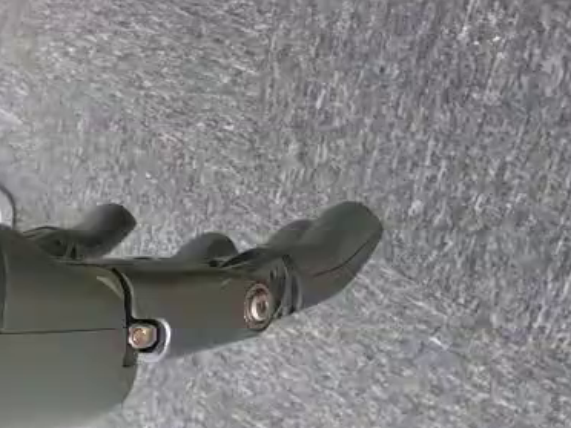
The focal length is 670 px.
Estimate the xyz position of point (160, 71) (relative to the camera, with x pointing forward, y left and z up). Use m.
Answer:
(0.864, 0.168, 0.190)

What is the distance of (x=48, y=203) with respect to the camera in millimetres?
1113

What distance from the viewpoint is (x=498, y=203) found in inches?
24.13

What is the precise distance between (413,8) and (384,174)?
161 millimetres

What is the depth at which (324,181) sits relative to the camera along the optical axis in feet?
2.393

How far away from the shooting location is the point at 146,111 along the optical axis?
2.938 feet

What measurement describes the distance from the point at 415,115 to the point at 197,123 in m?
0.304

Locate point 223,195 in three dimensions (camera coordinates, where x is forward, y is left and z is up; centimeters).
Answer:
(83.4, 8.1, 2.4)

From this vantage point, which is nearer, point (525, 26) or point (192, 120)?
point (525, 26)

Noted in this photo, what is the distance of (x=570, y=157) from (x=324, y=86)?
0.812 feet

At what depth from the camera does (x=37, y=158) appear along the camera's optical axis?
3.641 ft

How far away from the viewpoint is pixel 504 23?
0.575 metres

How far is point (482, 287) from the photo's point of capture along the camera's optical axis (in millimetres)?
640

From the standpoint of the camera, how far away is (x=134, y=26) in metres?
0.881

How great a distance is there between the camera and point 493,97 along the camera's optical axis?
0.595 metres

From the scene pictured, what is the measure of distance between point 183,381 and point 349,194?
421mm

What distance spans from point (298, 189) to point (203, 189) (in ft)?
0.512

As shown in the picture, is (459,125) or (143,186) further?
(143,186)

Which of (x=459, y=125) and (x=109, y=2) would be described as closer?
(x=459, y=125)

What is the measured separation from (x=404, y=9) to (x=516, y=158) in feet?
0.555

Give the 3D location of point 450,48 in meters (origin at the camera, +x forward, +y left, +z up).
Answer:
(0.610, -0.144, 0.148)
